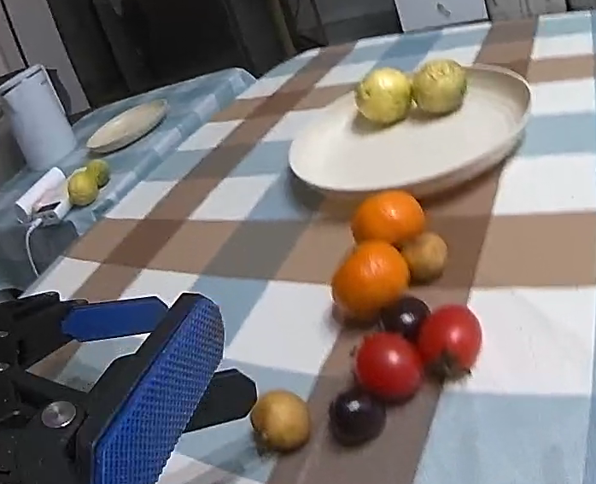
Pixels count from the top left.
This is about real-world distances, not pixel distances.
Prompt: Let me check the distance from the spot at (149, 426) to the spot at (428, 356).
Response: About 15 centimetres.

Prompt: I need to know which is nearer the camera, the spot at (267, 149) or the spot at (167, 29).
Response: The spot at (267, 149).

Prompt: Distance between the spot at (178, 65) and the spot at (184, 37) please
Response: About 17 centimetres.

